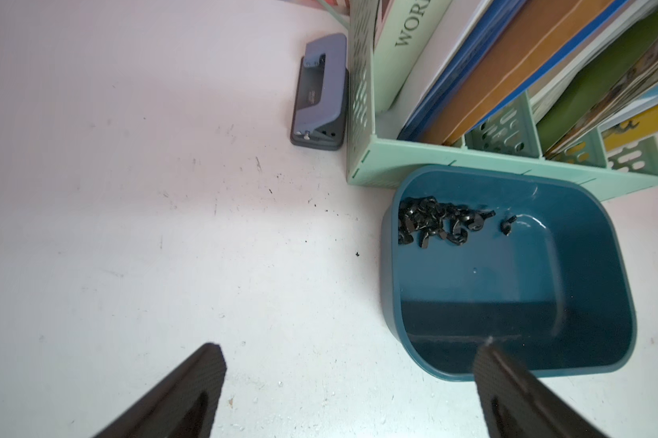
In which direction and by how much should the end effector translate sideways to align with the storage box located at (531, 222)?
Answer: It comes to 22.3 cm right.
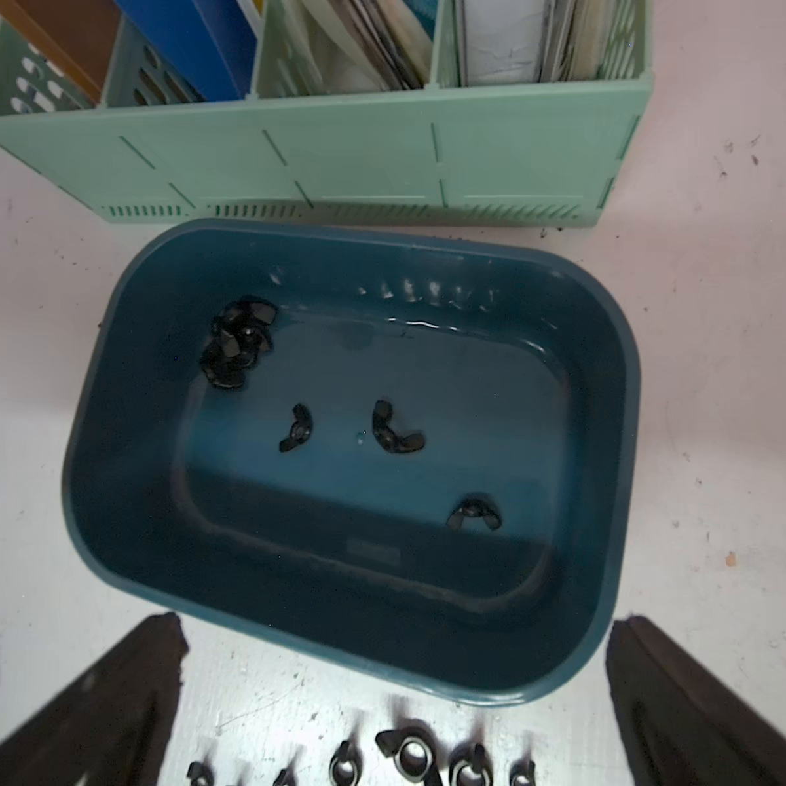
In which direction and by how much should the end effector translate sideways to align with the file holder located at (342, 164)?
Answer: It comes to 3.4 cm left.
